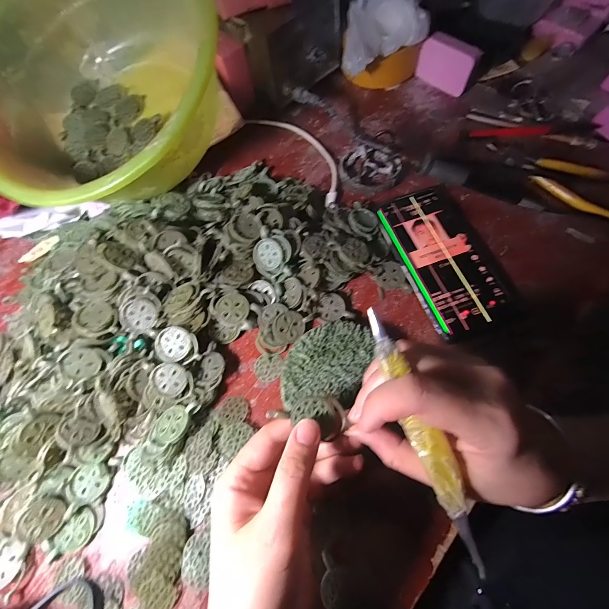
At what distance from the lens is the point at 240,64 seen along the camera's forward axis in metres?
0.359

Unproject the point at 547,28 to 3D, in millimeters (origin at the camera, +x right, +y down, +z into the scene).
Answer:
(316, -360, 395)

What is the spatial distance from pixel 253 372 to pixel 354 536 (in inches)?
5.85

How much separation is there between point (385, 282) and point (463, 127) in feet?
0.756

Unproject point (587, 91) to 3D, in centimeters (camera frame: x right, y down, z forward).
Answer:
(35.4, -26.6, 38.0)

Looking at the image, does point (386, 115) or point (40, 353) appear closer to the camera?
point (40, 353)

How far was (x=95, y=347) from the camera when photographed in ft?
0.837

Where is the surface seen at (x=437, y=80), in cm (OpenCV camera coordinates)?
(17.1, -28.9, 39.2)

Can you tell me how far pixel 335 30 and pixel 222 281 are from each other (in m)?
0.348

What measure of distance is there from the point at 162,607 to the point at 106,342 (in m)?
0.202

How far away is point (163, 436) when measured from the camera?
0.794 feet

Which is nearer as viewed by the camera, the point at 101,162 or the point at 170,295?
the point at 170,295

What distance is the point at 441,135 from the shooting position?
0.363m

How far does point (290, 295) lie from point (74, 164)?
0.994 ft

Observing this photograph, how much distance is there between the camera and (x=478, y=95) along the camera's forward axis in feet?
1.293

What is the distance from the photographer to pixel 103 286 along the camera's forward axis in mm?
265

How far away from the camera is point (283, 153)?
37.1 cm

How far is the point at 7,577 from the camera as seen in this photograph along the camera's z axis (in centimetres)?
22.6

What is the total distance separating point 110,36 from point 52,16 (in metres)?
0.055

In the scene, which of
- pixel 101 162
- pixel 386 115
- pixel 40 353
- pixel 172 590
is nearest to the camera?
pixel 172 590

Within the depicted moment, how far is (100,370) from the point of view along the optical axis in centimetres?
25.8

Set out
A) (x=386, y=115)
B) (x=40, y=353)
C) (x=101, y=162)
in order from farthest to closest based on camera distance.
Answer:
(x=386, y=115), (x=101, y=162), (x=40, y=353)

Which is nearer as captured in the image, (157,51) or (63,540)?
(63,540)
